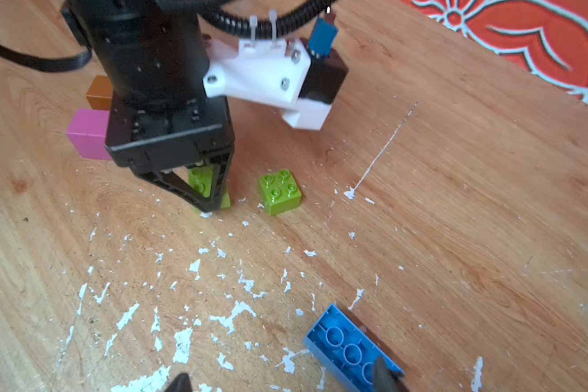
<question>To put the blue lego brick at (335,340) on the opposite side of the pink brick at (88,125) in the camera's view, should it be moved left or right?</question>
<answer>left</answer>
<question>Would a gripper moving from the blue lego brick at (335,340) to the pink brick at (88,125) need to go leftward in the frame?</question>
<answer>yes</answer>
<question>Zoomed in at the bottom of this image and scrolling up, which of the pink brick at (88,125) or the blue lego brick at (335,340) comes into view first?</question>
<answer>the blue lego brick</answer>
